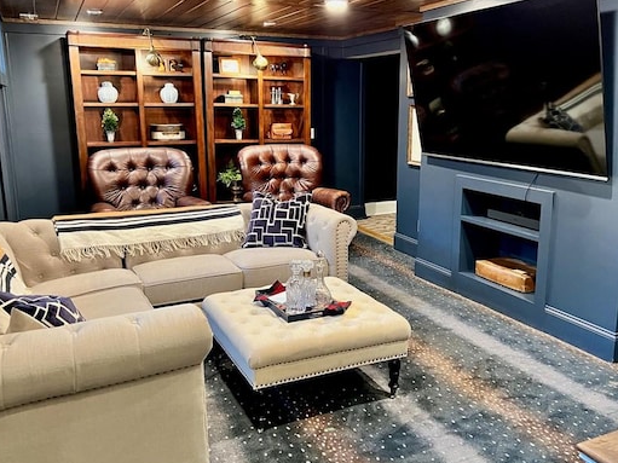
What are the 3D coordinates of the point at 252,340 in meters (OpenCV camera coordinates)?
(-0.26, 0.50, 2.52)

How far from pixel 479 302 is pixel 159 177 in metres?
3.07

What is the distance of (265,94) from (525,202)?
3257 mm

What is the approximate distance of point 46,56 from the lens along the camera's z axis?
5.19 metres

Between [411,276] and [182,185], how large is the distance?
7.52 feet

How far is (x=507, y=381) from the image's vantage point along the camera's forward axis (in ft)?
9.66

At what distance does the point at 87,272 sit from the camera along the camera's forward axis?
362 cm

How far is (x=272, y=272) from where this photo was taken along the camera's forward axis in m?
3.69

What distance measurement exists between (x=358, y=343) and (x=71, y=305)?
4.25ft

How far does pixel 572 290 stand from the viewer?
3.35 metres

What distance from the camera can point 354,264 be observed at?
5206 mm

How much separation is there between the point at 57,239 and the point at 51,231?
0.07 m

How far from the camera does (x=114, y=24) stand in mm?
5297

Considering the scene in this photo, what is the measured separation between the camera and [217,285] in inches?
140

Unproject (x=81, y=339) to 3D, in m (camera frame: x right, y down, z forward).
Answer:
(-0.77, 0.36, 1.87)

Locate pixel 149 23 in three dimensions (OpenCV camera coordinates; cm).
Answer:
(-154, -202, 525)

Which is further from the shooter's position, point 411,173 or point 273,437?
point 411,173

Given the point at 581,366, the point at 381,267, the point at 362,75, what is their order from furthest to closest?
the point at 362,75
the point at 381,267
the point at 581,366

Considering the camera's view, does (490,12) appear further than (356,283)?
No

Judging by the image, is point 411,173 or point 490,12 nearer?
point 490,12

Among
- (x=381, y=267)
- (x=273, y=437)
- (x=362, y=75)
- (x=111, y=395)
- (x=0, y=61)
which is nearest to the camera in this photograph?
(x=111, y=395)

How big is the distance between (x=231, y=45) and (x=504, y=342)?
3933mm

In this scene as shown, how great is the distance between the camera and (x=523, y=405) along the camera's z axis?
107 inches
